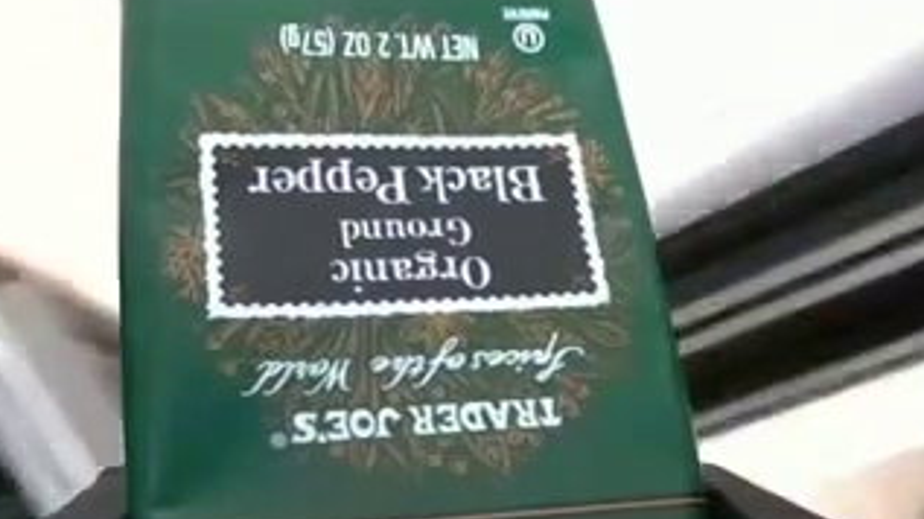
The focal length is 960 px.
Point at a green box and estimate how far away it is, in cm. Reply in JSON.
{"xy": [415, 482], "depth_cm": 9.3}
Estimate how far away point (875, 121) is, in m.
0.200
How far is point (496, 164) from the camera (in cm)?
10.5
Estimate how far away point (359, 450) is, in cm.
9.3
